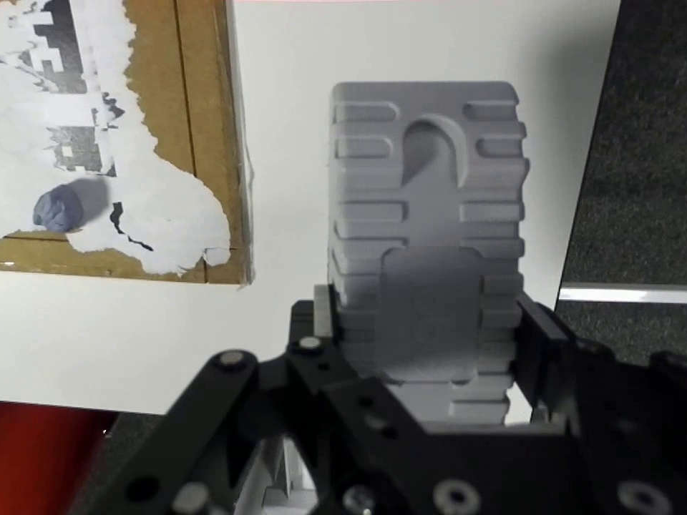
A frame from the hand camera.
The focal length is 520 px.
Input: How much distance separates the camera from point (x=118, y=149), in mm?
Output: 296
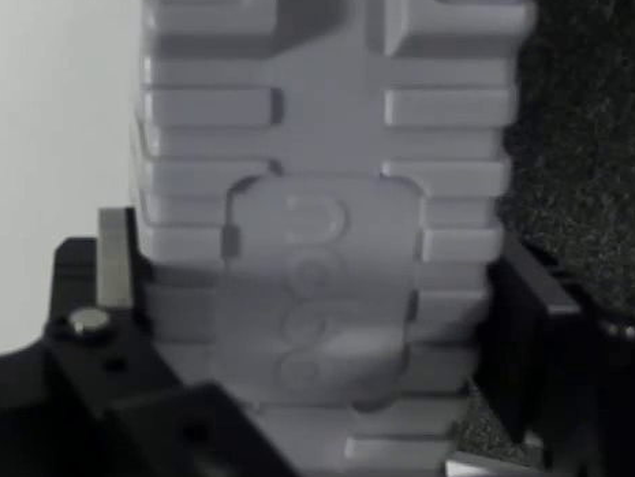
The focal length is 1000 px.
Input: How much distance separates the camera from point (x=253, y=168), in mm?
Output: 141
